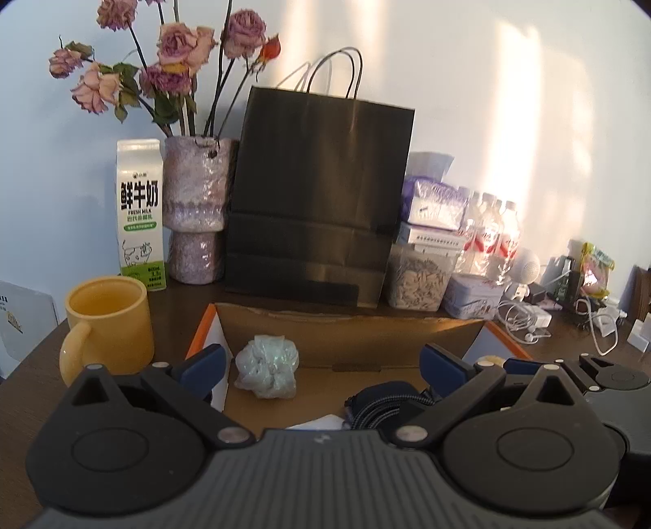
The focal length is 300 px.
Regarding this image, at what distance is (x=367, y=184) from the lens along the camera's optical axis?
1.443ft

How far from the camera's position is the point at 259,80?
46.5cm

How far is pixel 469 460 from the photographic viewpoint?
0.153 ft

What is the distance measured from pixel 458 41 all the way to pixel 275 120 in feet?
1.410

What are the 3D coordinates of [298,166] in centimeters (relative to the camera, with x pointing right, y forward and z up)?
(-3.8, 43.0, 15.6)

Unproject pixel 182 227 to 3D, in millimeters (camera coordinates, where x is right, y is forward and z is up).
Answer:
(-215, 426, 68)

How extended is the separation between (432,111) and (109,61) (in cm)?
68.4

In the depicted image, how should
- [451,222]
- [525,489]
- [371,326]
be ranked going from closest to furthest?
1. [525,489]
2. [371,326]
3. [451,222]

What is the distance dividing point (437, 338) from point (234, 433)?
32.7 cm

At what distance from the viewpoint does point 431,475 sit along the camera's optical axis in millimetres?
45

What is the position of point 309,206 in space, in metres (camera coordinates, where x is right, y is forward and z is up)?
(-0.022, 0.450, 0.099)

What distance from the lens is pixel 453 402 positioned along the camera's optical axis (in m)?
0.071

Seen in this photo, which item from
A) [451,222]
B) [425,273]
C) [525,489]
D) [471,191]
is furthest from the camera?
[471,191]

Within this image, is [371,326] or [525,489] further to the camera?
[371,326]

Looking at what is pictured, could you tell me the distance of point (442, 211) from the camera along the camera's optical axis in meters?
0.437

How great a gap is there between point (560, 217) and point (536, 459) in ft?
2.668

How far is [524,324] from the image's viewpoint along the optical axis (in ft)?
1.599

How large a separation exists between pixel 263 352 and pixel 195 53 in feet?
1.179

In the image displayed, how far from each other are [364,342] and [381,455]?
279 millimetres

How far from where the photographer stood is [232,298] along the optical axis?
18.36 inches

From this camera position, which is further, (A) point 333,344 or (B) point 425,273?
(B) point 425,273

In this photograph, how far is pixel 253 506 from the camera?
3.8 centimetres
